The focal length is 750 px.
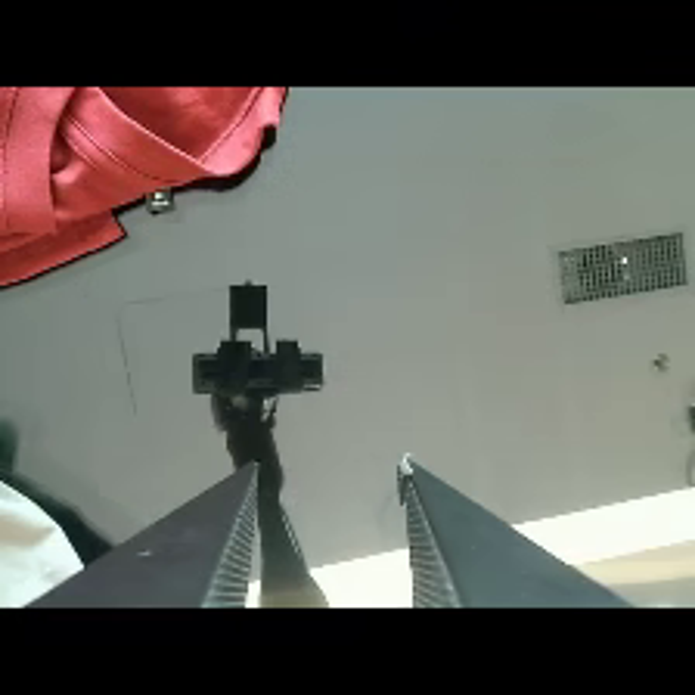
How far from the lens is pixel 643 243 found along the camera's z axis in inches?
17.80

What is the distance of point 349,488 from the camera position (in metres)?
0.449

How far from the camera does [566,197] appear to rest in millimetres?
448

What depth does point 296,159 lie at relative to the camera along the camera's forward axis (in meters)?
0.436

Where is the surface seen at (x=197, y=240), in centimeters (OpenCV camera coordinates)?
(-7.4, -7.0, 43.5)

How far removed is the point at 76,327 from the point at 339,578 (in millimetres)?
217

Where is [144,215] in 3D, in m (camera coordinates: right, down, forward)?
(-0.104, -0.083, 0.432)

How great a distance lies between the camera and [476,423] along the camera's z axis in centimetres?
45.1

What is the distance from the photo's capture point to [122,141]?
400 mm

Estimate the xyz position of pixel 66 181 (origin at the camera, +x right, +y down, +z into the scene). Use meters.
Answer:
(-0.141, -0.097, 0.407)

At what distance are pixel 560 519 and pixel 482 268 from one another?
0.535 feet

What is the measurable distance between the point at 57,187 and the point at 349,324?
7.10 inches

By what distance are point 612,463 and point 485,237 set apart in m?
0.161

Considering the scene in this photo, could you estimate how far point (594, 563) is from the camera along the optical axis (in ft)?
1.519

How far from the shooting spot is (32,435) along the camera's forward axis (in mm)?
435

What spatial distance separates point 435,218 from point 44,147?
0.223 m

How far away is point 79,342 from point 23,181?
0.095 metres

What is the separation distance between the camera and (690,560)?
0.469 m
